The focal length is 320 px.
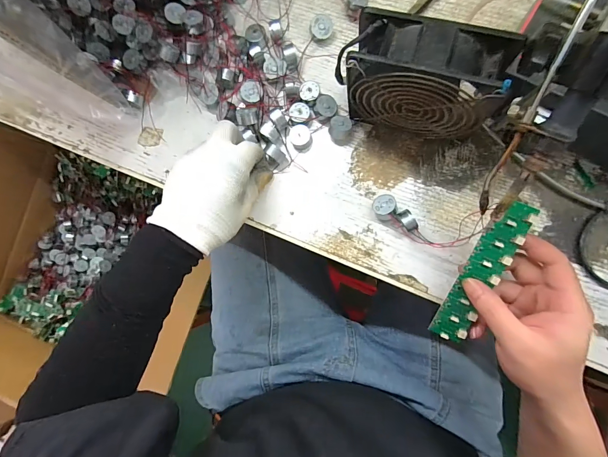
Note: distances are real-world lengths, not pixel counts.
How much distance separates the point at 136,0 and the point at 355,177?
32.6cm

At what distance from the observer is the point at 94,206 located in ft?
1.94

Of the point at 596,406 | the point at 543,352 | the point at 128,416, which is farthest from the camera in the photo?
the point at 596,406

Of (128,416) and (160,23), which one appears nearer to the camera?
(128,416)

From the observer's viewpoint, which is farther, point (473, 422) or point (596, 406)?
point (596, 406)

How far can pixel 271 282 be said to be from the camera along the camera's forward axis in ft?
1.48

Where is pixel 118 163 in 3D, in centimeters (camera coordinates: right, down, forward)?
(-22.5, -7.9, 38.7)

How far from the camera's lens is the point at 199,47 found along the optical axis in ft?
1.20

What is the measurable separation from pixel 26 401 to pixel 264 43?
432 millimetres

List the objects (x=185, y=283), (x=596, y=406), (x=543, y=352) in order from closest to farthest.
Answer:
(x=543, y=352), (x=185, y=283), (x=596, y=406)

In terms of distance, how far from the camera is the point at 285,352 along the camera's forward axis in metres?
0.44

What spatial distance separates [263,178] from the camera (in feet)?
1.14

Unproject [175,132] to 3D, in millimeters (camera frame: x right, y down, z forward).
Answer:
(-155, -115, 383)

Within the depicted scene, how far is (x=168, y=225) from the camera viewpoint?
0.920 feet

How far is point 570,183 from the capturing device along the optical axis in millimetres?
314

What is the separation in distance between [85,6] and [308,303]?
46.7 centimetres

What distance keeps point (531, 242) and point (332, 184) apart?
0.19 m

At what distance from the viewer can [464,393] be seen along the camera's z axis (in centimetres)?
41.8

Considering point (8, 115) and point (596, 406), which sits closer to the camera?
point (8, 115)

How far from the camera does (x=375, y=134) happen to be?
1.151 ft

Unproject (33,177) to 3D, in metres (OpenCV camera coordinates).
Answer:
(-0.494, -0.093, 0.581)

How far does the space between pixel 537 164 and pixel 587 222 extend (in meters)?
0.15

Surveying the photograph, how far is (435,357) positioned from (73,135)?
547 millimetres
